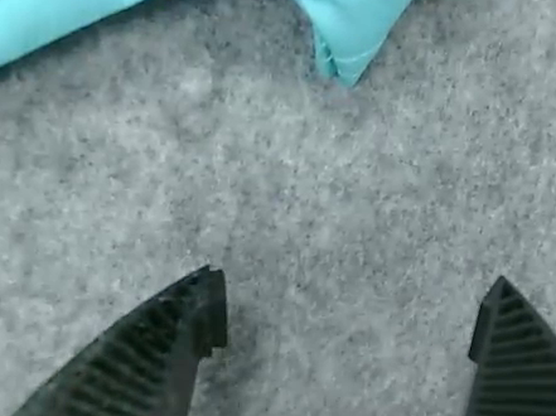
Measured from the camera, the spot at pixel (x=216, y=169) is 13.5 cm away.
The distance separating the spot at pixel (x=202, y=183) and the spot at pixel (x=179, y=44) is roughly 3.3 cm.
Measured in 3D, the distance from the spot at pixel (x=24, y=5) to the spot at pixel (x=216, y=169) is 5.2 cm.
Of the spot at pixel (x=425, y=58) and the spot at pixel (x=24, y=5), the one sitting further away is the spot at pixel (x=425, y=58).
